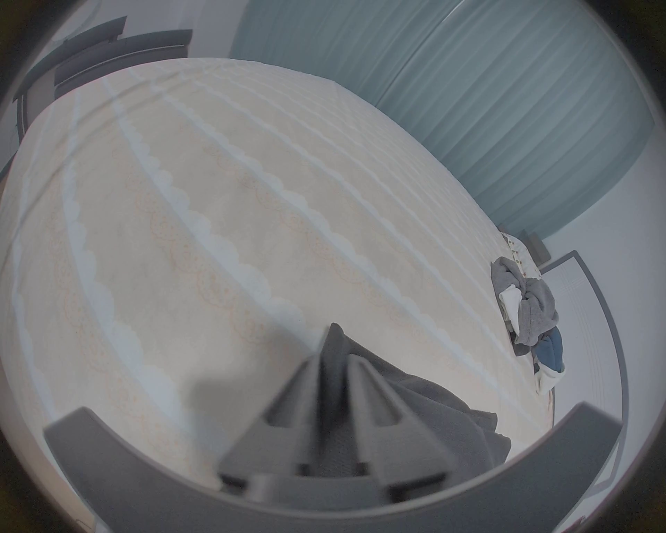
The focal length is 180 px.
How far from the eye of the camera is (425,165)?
50.9 cm

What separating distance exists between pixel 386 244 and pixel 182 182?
0.631 ft

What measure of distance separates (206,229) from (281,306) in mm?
71

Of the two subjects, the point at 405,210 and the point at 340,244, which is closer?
the point at 340,244

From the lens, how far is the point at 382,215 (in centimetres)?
20.4

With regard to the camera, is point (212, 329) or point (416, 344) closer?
point (212, 329)

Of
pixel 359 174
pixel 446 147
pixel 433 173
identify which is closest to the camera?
pixel 359 174

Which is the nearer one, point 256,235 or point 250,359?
point 250,359

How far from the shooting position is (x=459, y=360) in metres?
0.16

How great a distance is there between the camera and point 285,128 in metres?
0.21

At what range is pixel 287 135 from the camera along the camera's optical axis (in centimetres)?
19.9

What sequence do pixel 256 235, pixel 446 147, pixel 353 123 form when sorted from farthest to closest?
1. pixel 446 147
2. pixel 353 123
3. pixel 256 235

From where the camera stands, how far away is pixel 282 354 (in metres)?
0.09

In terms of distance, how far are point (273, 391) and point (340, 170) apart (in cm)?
23.2

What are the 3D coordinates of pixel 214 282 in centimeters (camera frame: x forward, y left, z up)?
(9.1, 6.8, -0.9)

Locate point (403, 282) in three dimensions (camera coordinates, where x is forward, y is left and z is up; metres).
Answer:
(0.165, -0.068, -0.015)

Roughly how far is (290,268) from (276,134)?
18.9 centimetres

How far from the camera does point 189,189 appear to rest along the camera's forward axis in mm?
106

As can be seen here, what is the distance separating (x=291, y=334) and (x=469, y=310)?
0.24 metres

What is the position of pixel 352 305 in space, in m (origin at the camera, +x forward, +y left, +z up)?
(0.127, -0.015, -0.028)

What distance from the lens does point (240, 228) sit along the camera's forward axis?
113 mm

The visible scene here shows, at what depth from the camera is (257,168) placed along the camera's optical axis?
0.15 meters

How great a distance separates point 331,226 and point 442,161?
4.517ft
